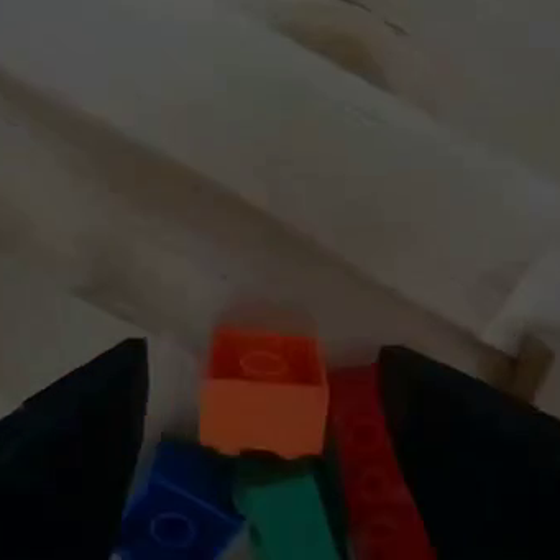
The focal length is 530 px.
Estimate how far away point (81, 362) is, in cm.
17.1
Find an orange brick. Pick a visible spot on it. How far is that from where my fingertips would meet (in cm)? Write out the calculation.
Where the fingertips would meet: at (270, 358), depth ~ 10.9 cm
Orange brick: at (263, 403), depth ~ 13.2 cm
Forward = object depth - fingertip depth = 13.2 - 10.9 = 2.3 cm
Right of the fingertips ~ 0.1 cm
Down from the fingertips ~ 1.5 cm
Total distance = sqrt(forward**2 + right**2 + down**2) = sqrt(2.3**2 + 0.1**2 + 1.5**2) = 2.7 cm
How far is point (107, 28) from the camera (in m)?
0.140
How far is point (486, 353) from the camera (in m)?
0.158
